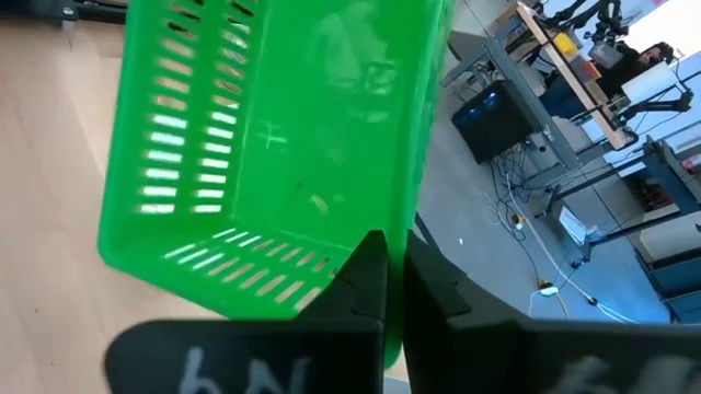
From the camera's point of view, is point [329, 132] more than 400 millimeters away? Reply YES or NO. NO
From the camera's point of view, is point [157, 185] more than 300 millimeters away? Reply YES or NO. NO
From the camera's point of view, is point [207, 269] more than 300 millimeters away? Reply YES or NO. NO
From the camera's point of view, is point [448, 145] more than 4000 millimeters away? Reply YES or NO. NO
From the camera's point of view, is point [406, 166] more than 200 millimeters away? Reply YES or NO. NO
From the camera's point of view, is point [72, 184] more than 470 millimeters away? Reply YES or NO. NO
